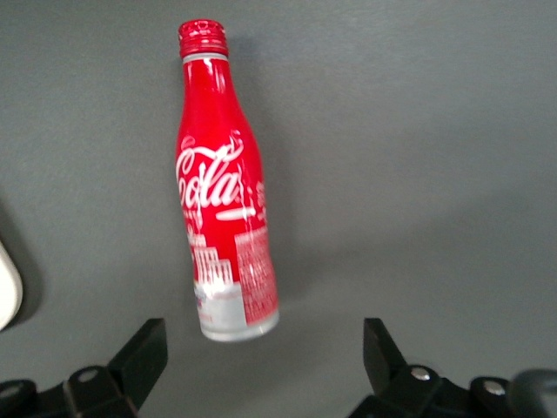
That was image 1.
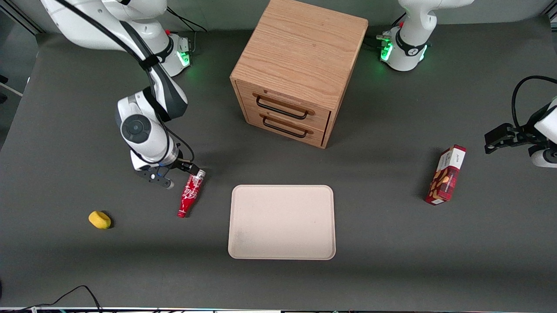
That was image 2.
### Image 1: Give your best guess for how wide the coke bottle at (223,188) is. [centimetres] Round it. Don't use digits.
Five centimetres

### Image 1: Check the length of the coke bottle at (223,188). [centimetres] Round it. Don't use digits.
Eighteen centimetres

